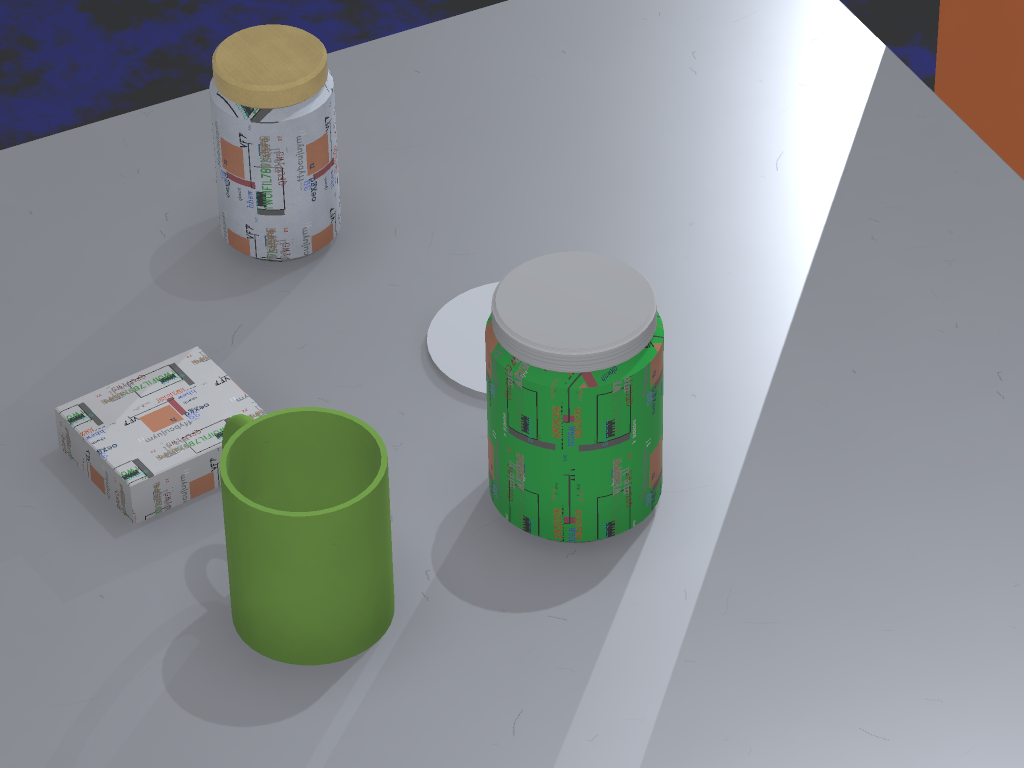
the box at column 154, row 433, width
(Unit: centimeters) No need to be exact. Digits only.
9
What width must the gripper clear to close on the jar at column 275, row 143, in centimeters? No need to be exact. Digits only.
6
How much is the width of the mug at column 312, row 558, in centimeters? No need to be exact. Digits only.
8
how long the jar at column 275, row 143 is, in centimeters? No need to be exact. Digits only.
13
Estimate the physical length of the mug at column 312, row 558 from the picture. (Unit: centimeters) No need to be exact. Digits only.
12
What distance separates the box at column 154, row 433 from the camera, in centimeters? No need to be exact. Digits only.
199
